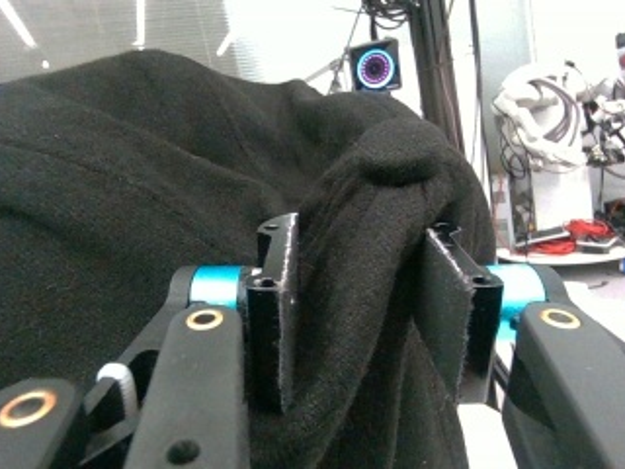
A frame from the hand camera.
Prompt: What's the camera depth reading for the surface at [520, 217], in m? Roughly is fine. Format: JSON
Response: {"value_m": 2.8}

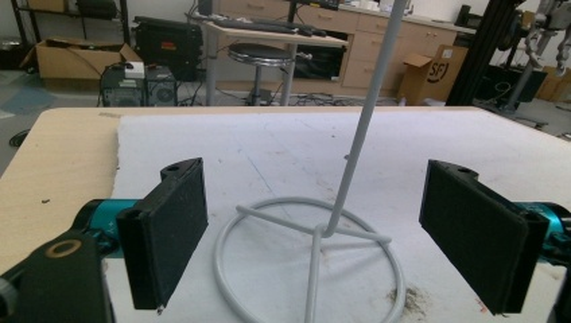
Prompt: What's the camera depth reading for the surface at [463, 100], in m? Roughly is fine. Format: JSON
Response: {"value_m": 1.8}

